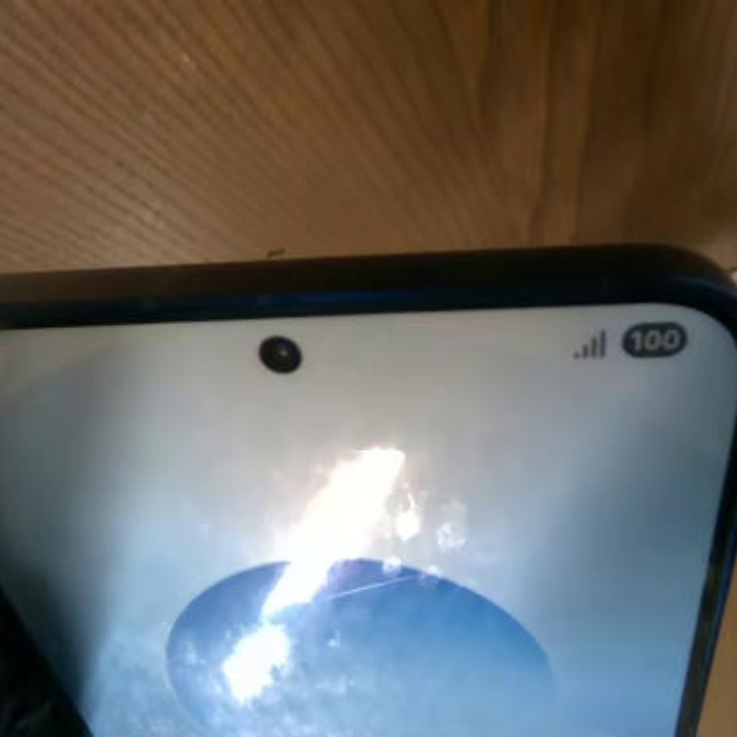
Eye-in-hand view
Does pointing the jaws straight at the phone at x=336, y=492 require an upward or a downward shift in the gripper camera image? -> Up.
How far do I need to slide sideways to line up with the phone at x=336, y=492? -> 0.010 m left.
